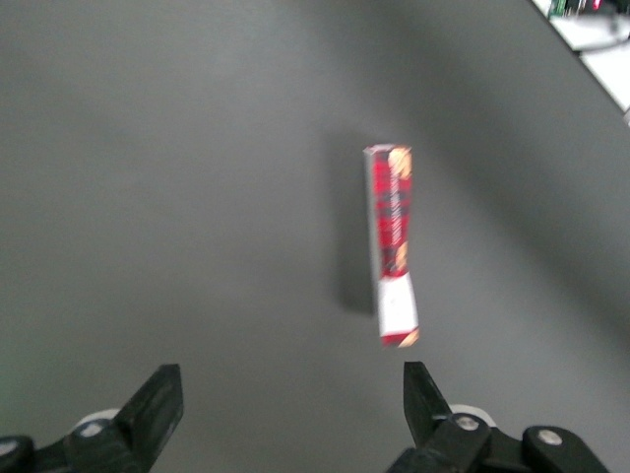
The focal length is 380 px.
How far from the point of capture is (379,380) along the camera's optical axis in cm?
55.7

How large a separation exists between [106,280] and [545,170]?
1.971ft

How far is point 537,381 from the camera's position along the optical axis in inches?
22.10

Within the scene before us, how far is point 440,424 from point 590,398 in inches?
24.62

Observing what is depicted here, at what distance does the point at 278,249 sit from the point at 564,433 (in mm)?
440

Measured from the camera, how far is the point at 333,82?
0.46 m

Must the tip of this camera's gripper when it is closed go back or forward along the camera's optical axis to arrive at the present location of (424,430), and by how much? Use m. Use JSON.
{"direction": "back", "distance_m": 0.046}

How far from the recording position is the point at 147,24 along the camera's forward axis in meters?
0.45

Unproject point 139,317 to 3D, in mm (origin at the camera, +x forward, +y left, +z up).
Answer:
(530, 249, -106)

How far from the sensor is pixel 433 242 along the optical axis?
50.9cm

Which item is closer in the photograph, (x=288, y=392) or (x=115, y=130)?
(x=115, y=130)

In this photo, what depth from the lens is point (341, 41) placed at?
0.45 metres

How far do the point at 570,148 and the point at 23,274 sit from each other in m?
0.74

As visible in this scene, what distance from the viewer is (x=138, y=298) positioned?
1.716 feet

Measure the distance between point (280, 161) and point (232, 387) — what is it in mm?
335

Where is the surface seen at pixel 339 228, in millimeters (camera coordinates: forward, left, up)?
(515, -29, 18)

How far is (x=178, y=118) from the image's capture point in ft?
1.55

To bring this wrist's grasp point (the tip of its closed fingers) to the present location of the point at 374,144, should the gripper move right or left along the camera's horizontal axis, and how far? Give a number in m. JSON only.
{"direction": "right", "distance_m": 0.084}

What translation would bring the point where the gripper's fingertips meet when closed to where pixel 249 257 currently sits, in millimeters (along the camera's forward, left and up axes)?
(355, 80, 31)

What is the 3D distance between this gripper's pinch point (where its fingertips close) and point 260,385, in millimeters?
436

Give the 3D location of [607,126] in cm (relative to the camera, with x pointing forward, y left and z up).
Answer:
(48.1, -36.8, 14.6)

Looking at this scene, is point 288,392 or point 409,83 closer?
point 409,83

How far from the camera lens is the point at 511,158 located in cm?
48.8

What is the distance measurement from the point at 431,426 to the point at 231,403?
51.8 centimetres

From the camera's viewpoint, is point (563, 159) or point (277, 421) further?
point (277, 421)
